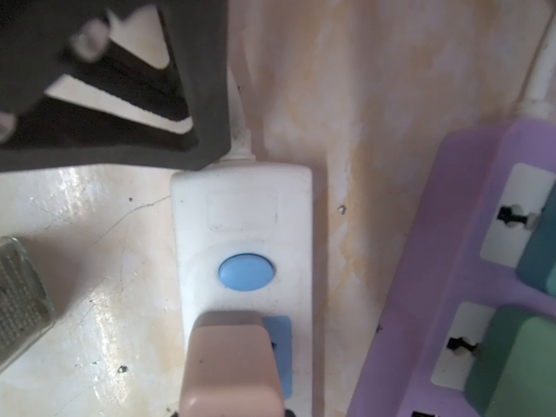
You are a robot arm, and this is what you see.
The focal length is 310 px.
Input: Which is nearer to the camera, would you say: the purple power strip near (426, 275) or the white power strip near (243, 212)?
Output: the white power strip
Input: 30 mm wide hole, the round blue button near (245, 272) pass or not
Write 1 for yes and 0 for no.
Output: 1
Input: Figure out the length of the round blue button near (245, 272).
Output: 20 mm
Input: How much distance separates the camera from the round blue button near (245, 272)?
Output: 110 mm
Input: Estimate the distance between the camera and the pink plug near (233, 371).
Output: 78 mm
Input: Determine the distance from the pink plug near (233, 371) to the white power strip near (243, 212).
Output: 51 mm
